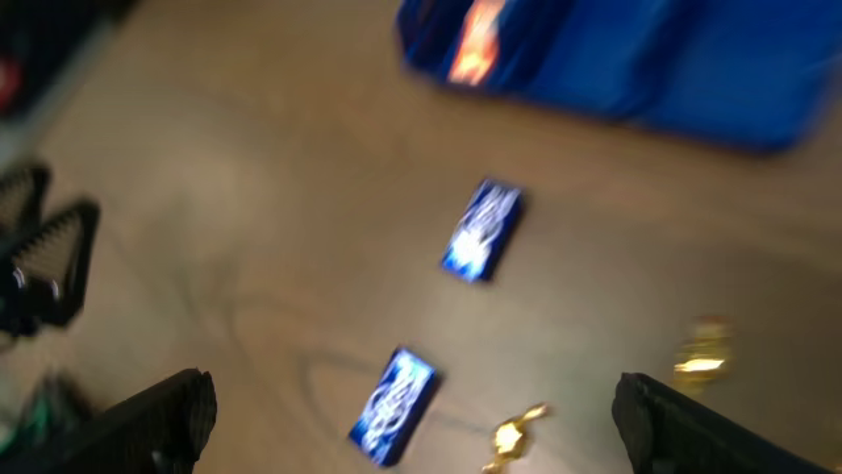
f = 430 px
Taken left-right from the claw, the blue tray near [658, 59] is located 166 millimetres to the right.
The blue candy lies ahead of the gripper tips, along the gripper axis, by 219 millimetres.
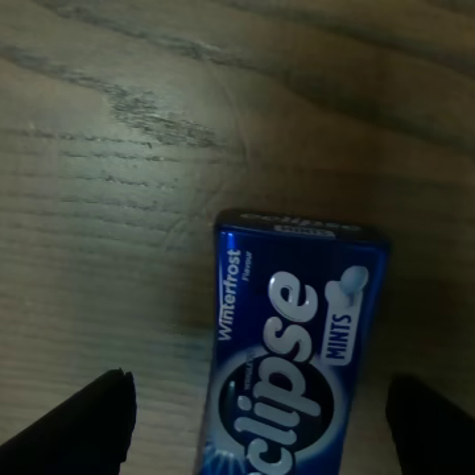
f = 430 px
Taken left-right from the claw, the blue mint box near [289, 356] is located 5 millimetres to the right.
